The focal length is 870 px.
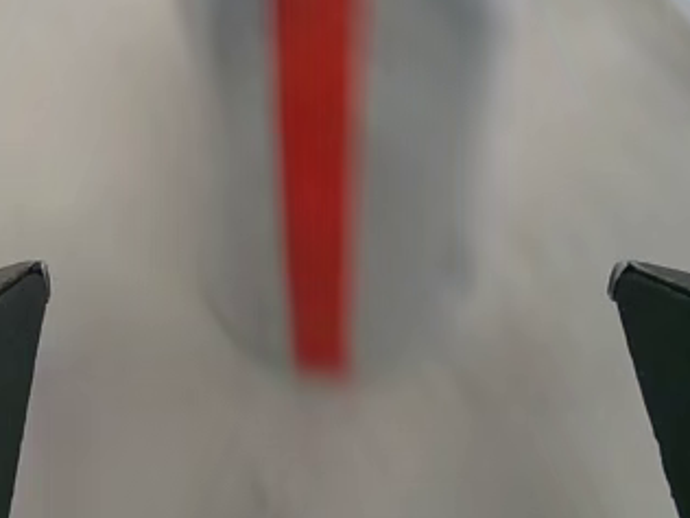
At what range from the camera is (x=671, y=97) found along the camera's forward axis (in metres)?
0.191

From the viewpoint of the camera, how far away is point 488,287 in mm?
155

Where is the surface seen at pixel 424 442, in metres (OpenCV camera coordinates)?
(0.012, 0.028, 0.135)

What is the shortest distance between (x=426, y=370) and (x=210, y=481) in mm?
39

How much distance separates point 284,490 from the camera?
13.1 cm

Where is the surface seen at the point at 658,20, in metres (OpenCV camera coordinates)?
(0.071, -0.055, 0.204)

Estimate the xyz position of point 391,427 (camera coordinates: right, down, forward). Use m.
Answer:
(0.007, 0.026, 0.138)

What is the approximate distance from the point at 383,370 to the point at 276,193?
0.045m

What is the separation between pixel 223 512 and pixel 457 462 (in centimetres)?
3.6

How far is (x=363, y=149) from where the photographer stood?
0.364 feet

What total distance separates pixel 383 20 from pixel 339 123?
13mm

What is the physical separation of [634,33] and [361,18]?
13.1 centimetres

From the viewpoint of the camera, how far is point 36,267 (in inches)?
3.95

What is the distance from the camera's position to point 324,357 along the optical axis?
0.144 m

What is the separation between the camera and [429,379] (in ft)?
0.470

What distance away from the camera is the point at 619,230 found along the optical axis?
168mm

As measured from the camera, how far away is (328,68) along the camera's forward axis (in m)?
0.095
